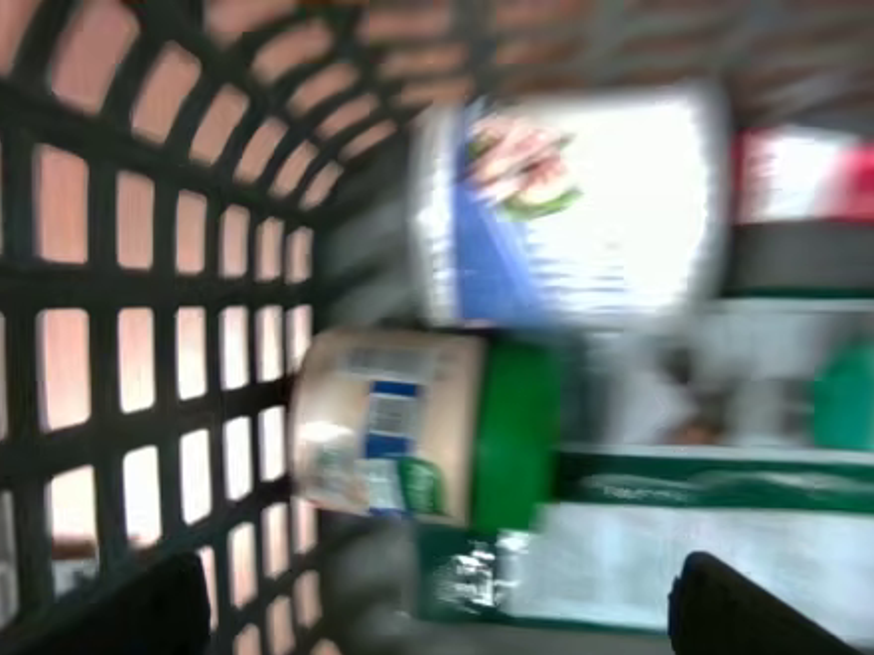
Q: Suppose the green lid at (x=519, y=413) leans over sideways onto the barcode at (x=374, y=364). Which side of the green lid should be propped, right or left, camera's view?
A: Left
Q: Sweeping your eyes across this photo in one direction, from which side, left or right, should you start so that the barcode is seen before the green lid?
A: Left
